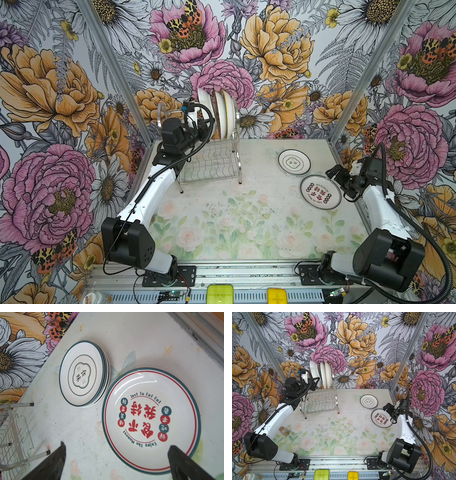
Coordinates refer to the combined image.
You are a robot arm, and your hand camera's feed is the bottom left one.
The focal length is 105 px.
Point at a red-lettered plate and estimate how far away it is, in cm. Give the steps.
Position in the image: (148, 422)
Edge pixels: (110, 447), (190, 393)
Size in the image = √((190 − 110)² + (447 − 393)²) = 97 px
Real size ≈ 19.9 cm
Depth = focal length × real size / size in the image = 105 × 19.9 / 97 = 21.5 cm
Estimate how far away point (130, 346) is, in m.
0.276
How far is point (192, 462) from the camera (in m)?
0.070
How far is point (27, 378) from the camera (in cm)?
53.6
